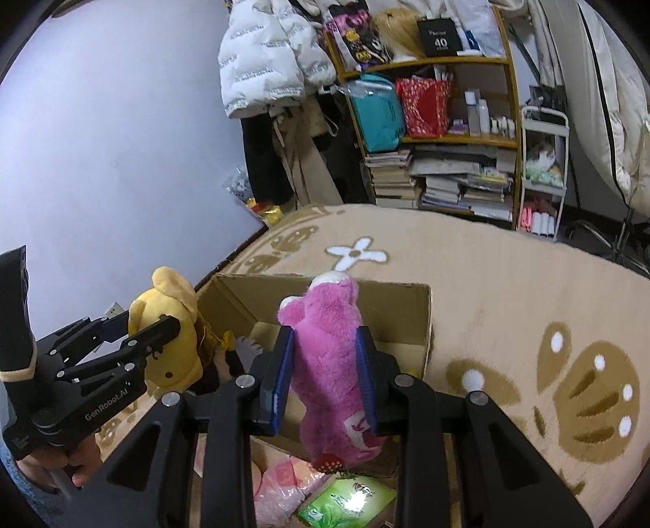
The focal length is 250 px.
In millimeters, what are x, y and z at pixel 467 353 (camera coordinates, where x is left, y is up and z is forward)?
(-161, -95, 237)

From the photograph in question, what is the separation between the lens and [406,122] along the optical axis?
0.840m

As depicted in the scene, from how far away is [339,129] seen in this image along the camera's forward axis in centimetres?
107.3

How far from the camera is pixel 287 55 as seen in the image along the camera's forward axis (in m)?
0.628

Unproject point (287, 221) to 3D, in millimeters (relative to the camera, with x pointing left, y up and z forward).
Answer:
(96, 122, 639)

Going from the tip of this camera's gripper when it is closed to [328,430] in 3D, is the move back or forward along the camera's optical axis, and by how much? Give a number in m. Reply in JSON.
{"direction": "back", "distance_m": 0.025}

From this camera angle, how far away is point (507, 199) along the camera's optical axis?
80.5cm

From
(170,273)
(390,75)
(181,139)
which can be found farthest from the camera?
(181,139)

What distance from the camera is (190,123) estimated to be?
0.946 meters

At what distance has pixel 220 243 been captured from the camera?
1.266 m

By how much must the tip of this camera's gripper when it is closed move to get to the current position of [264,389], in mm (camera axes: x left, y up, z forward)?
(20, -3, -56)

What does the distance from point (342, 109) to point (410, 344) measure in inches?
46.01

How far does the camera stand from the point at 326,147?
1.087 meters

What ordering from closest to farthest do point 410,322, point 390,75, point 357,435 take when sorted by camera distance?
point 357,435, point 410,322, point 390,75

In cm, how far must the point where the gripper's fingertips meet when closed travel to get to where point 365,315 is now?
12.3

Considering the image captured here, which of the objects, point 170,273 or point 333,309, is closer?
point 333,309

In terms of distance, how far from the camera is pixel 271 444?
0.135 metres

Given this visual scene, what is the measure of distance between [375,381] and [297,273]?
1.174ft

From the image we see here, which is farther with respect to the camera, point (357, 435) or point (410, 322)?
point (410, 322)

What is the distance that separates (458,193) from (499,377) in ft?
3.061

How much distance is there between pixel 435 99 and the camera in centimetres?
70.7

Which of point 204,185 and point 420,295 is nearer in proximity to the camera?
point 420,295

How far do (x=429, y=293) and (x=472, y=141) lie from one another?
2.958 feet

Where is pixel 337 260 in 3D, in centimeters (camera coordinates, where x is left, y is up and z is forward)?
(-2.3, 1.4, 41.8)

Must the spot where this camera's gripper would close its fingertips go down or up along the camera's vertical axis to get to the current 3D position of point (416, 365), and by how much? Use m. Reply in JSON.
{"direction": "down", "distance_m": 0.068}

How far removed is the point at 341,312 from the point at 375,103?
3.108ft

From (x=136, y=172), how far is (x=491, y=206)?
1.572 meters
